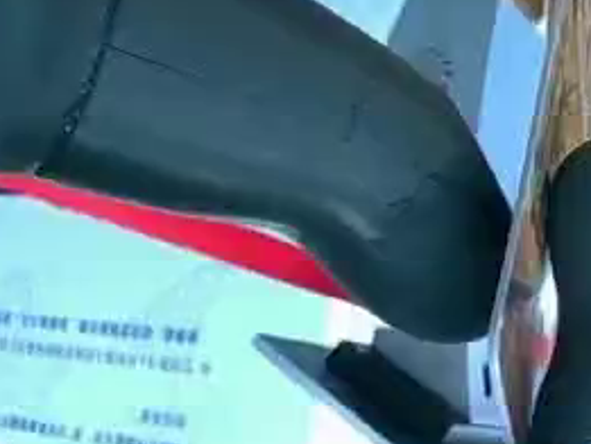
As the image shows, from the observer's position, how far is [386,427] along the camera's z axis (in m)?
1.161

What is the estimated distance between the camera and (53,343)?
3.792 metres

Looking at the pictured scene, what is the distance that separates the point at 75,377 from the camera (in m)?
3.711

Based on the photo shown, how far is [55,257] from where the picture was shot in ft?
12.664

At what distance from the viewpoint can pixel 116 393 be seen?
360.1 centimetres
